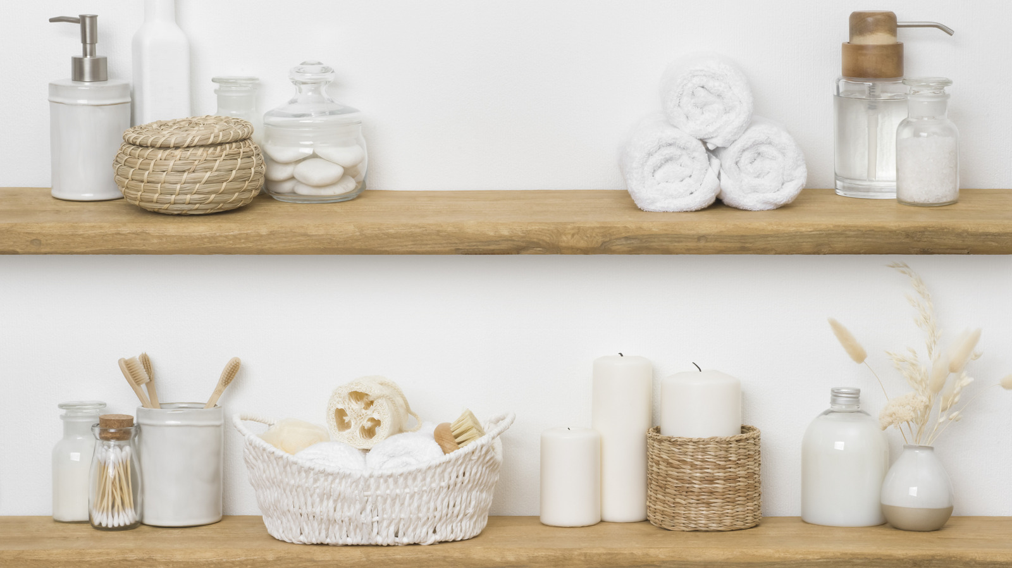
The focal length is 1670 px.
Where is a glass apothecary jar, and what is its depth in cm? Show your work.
Location: (314, 143)
Endpoints: (308, 61), (318, 202)
Span in pixels = √((318 − 308)² + (202 − 61)²) = 141 px
Physical span ≈ 13.4 cm
Distance from the camera = focal length × physical span ÷ span in pixels = 1670 × 13.4 ÷ 141 = 158.7 cm
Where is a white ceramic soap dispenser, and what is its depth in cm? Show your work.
Location: (86, 124)
Endpoints: (84, 200), (90, 14)
Span in pixels = √((90 − 84)² + (200 − 14)²) = 186 px
Physical span ≈ 17.6 cm
Distance from the camera = focal length × physical span ÷ span in pixels = 1670 × 17.6 ÷ 186 = 158.0 cm
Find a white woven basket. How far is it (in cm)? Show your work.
Location: (374, 494)
Endpoints: (256, 494), (491, 492)
Span in pixels = √((491 − 256)² + (494 − 492)²) = 235 px
Physical span ≈ 21.2 cm
Distance from the camera = focal length × physical span ÷ span in pixels = 1670 × 21.2 ÷ 235 = 150.7 cm
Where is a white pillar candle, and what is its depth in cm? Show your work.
Location: (623, 434)
Endpoints: (620, 355), (623, 522)
Span in pixels = √((623 − 620)² + (522 − 355)²) = 167 px
Physical span ≈ 15.8 cm
Distance from the camera = focal length × physical span ÷ span in pixels = 1670 × 15.8 ÷ 167 = 158.0 cm
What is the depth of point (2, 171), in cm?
164.8
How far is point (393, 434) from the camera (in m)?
1.544
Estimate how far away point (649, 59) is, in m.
1.626
